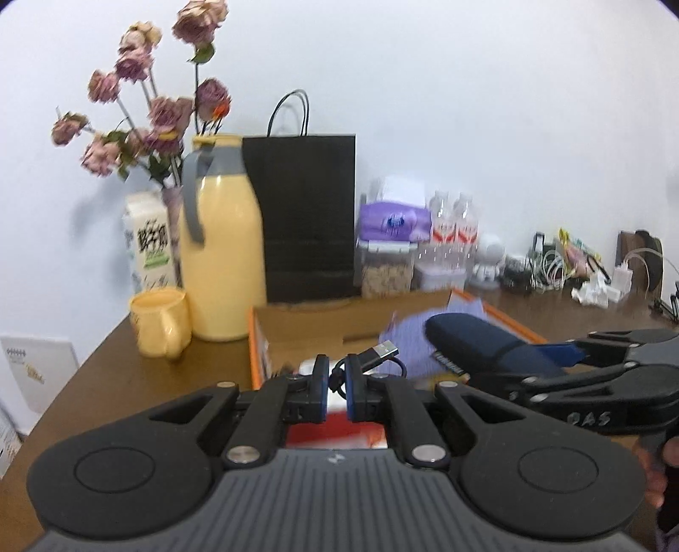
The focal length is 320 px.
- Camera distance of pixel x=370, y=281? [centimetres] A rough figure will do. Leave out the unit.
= 62
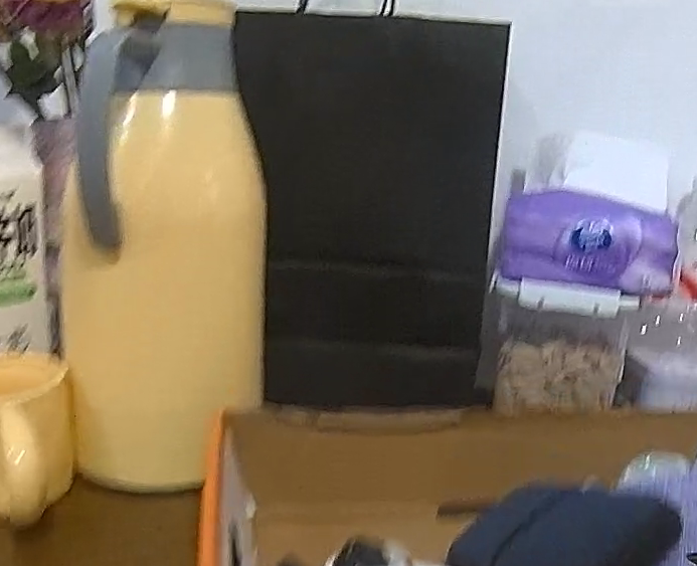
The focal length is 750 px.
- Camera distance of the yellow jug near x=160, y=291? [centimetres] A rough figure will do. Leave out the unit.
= 45
